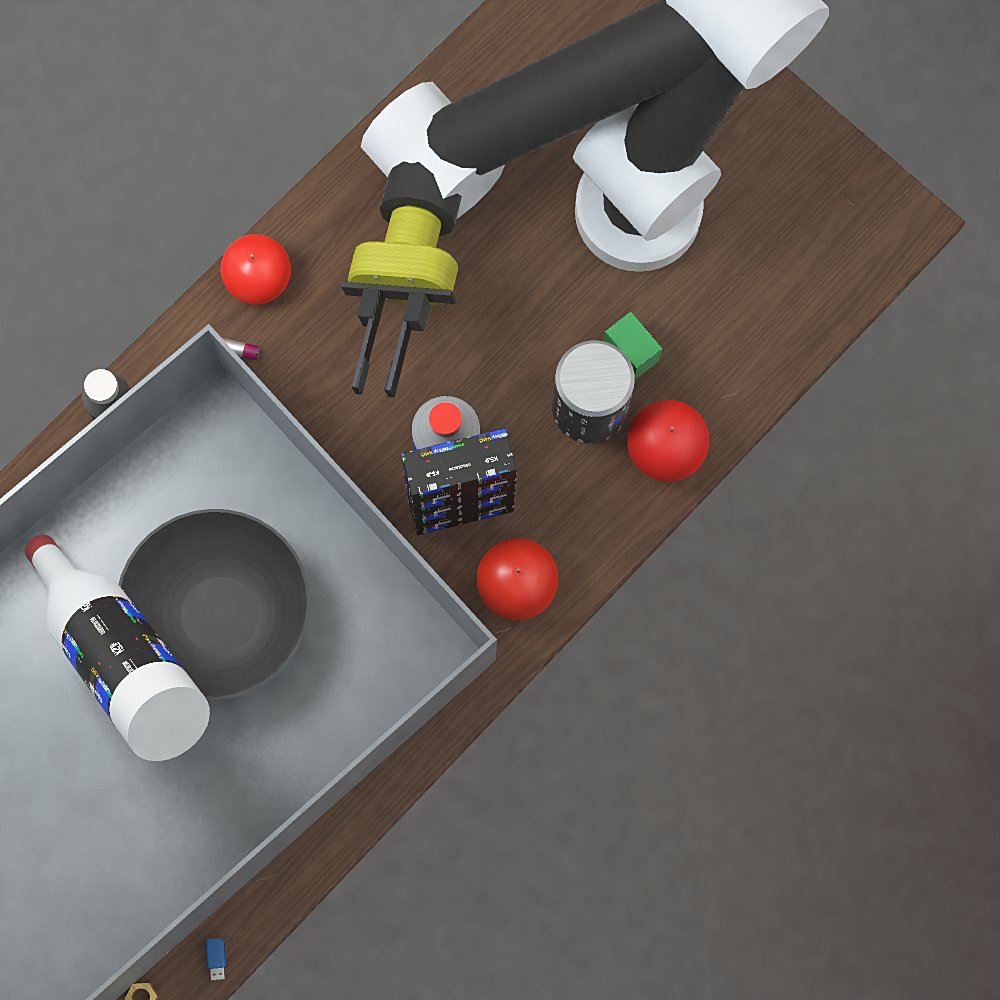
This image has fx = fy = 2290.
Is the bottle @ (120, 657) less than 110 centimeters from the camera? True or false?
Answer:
false
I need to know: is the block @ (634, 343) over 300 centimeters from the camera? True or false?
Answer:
false
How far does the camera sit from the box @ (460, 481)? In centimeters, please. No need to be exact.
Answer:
205
